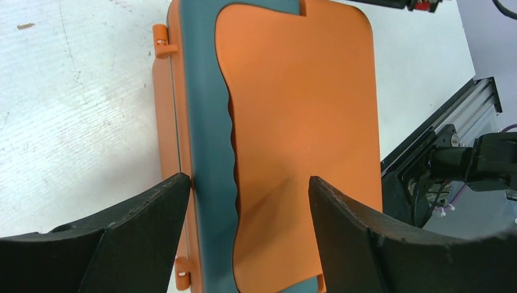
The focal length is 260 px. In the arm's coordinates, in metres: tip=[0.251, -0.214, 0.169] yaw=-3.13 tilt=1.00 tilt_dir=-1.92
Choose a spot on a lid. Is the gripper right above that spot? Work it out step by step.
Lid: at (305, 122)
Where the gripper would land: (245, 179)
Offset right in the picture ~ 0.043 m
Offset up in the picture ~ 0.035 m
Picture right, in the arm's axes = (cos(yaw), sin(yaw)) = (cos(-3.13), sin(-3.13)) = (-1.000, -0.012)
Picture up, in the arm's axes = (-sin(yaw), cos(yaw)) = (0.012, -1.000)
Move = offset right * picture right + offset up * picture up = 0.043 * (-1.000, -0.012) + 0.035 * (0.012, -1.000) = (-0.043, -0.036) m
Target = tip + move = (0.251, -0.214) + (-0.043, -0.036) = (0.208, -0.250) m
Length of the move = sqrt((-0.043)**2 + (-0.036)**2) = 0.056 m
Lined up (within 0.02 m)? 0.056 >= 0.02, so no
